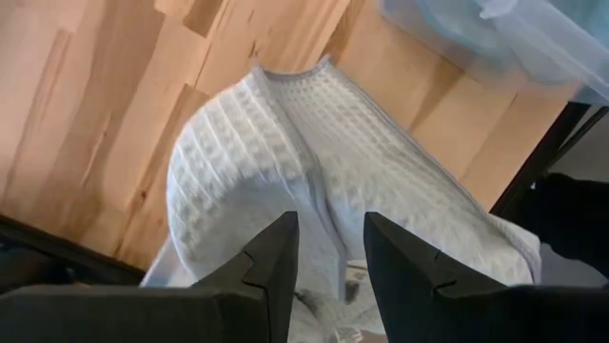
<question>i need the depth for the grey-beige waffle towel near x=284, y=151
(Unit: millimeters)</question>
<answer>132 millimeters.</answer>
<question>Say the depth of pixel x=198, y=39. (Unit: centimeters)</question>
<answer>25.1 centimeters.</answer>
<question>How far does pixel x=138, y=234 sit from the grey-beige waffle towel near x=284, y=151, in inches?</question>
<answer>9.1 inches.</answer>
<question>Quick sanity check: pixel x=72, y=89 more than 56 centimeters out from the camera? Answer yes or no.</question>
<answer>No.</answer>
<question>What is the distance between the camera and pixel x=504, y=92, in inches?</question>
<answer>11.3 inches.</answer>
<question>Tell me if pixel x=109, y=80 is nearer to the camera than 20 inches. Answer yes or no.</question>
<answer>Yes.</answer>
